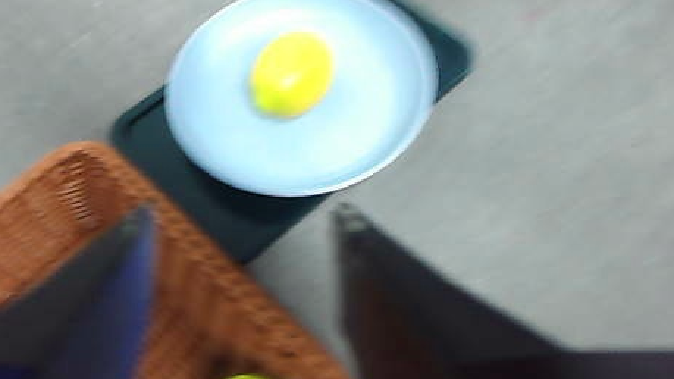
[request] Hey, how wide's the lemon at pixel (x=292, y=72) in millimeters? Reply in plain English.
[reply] The span of the lemon at pixel (x=292, y=72) from edge to edge is 61 millimeters.
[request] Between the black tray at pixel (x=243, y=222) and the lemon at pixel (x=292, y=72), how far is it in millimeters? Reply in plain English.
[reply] Going straight from the lemon at pixel (x=292, y=72) to the black tray at pixel (x=243, y=222) covers 114 millimeters.
